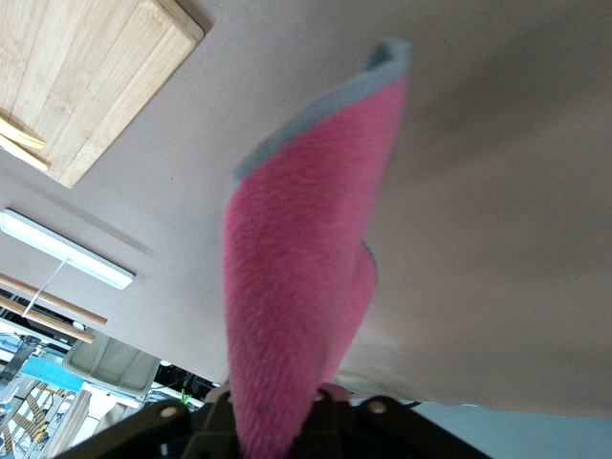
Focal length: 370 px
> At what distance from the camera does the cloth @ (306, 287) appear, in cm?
12.5
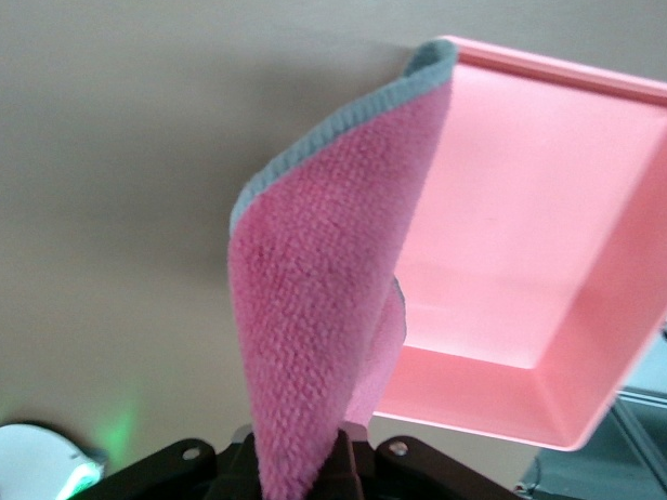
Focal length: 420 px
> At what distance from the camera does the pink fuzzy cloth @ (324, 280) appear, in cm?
13.0
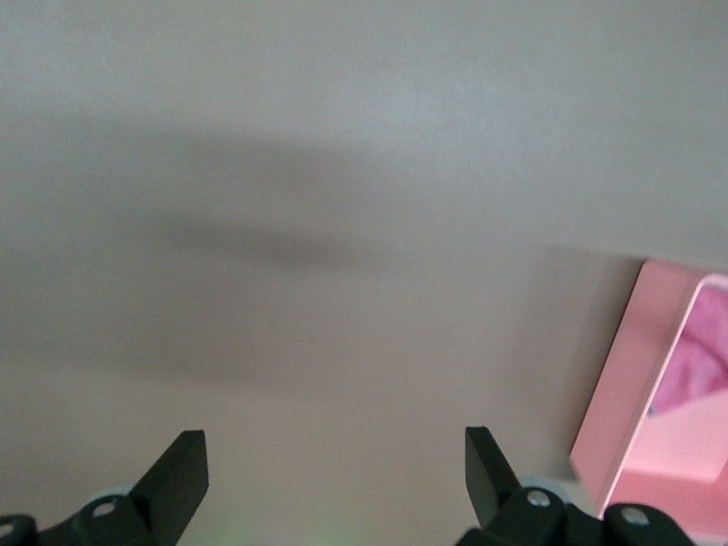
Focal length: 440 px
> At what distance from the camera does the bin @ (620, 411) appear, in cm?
51.2
